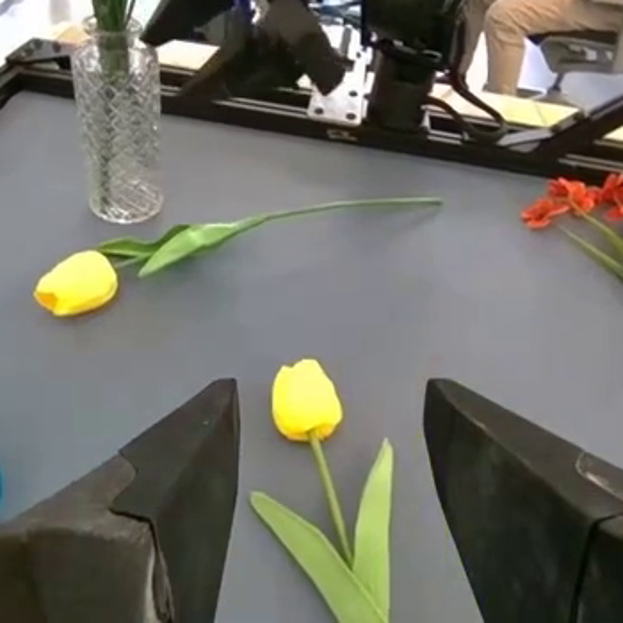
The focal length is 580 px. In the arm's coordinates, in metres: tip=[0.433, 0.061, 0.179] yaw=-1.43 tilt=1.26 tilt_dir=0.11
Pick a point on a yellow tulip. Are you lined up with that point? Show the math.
Yellow tulip: pixel (308, 401)
Going straight down, the gripper lands: below the image
Gap right in the image ≈ 0.019 m
Gap up in the image ≈ 0.127 m
Image right, in the arm's axes = (cos(yaw), sin(yaw)) = (cos(-1.43), sin(-1.43)) = (0.140, -0.990)
Image up, in the arm's axes = (-sin(yaw), cos(yaw)) = (0.990, 0.140)
Move = gap right × image right + gap up × image up = 0.019 × (0.140, -0.990) + 0.127 × (0.990, 0.140) = (0.128, -0.001) m
Goal = tip + move = (0.433, 0.061) + (0.128, -0.001) = (0.561, 0.060) m
Length of the move = √(0.128² + (-0.001)²) = 0.128 m
Lined up (within 0.02 m)? 0.128 ≥ 0.02, so no
